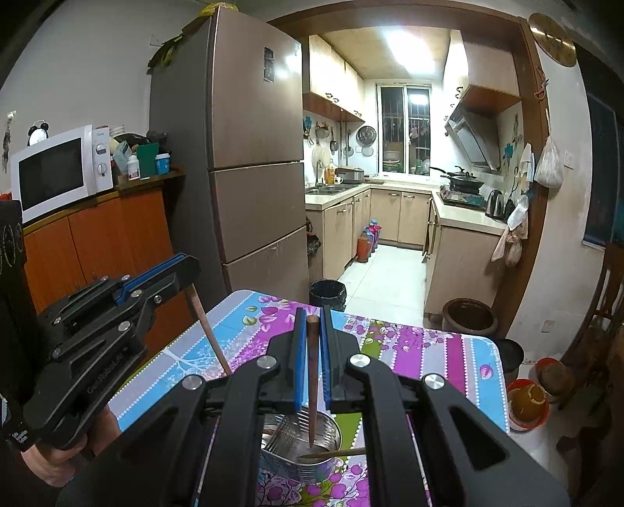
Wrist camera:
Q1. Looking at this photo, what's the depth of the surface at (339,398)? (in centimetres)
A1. 7 cm

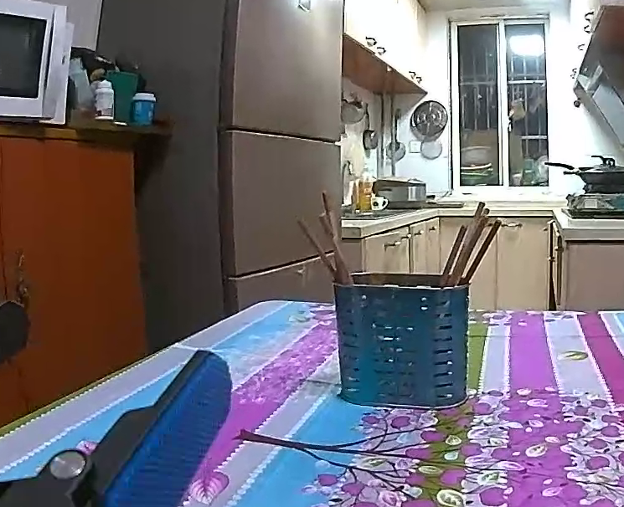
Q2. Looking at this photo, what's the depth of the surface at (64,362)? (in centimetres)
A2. 104 cm

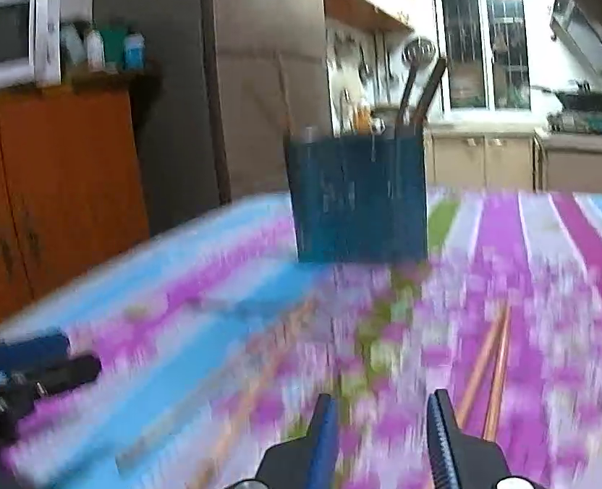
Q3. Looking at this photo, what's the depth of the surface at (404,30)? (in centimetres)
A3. 328 cm

